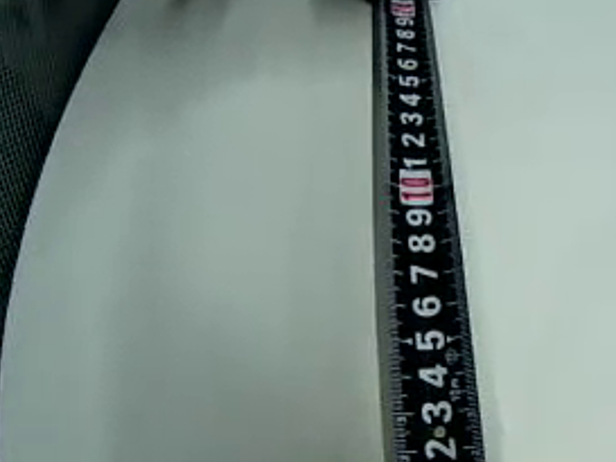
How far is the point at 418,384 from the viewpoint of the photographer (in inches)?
4.68

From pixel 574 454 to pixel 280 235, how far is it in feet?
0.39

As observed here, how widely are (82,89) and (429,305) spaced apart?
233mm

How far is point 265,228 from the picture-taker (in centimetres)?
16.9

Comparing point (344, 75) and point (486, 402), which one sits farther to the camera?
point (344, 75)

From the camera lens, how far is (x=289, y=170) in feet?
0.59

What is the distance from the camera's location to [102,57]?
0.855 ft

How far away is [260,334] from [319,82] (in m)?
0.11

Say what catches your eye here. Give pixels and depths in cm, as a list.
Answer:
- blade (420, 287): 13.3 cm

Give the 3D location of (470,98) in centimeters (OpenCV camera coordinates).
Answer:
(6.1, -5.3, 17.3)

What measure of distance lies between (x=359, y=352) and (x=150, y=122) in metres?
0.15

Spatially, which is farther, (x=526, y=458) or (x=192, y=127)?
(x=192, y=127)

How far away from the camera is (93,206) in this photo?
0.20 meters

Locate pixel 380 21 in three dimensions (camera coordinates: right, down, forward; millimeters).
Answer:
(27, -92, 195)

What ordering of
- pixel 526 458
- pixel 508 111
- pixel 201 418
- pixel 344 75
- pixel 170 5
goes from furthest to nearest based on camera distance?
pixel 170 5, pixel 344 75, pixel 508 111, pixel 201 418, pixel 526 458

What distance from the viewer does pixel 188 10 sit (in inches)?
10.13

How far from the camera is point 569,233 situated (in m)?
0.14

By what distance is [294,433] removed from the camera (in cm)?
13.4
